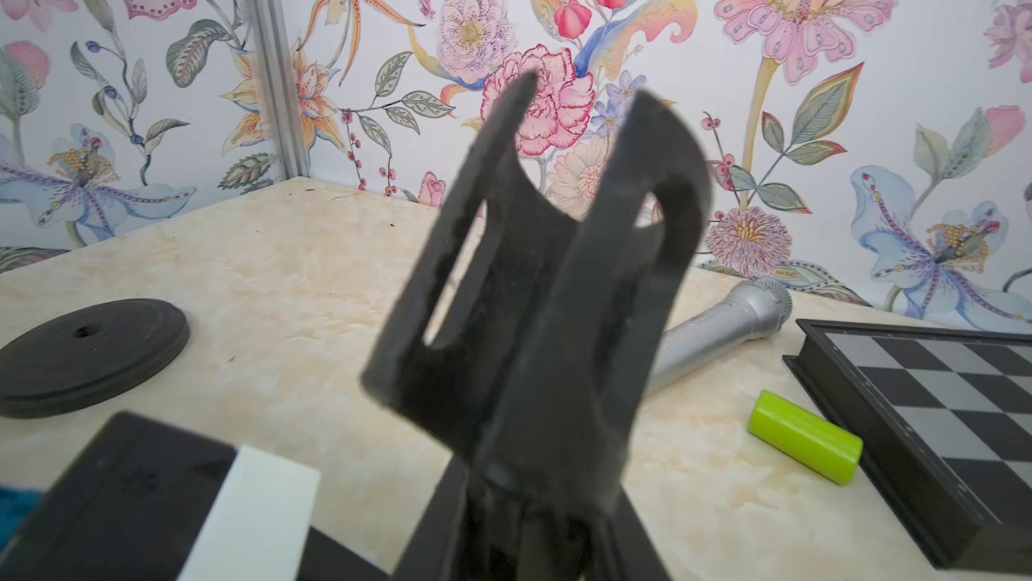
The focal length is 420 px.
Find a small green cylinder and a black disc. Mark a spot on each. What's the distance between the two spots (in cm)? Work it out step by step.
Small green cylinder: pixel (794, 431), depth ≈ 27.3 cm
Black disc: pixel (88, 356), depth ≈ 29.9 cm
Offset across the image ≈ 49.3 cm
Depth offset = 29.9 − 27.3 = 2.6 cm
Total distance = √(offset across the image² + depth offset²) = √(49.3² + 2.6²) = 49.4 cm
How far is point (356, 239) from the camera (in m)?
0.53
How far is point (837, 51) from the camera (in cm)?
41.7
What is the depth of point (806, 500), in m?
0.26
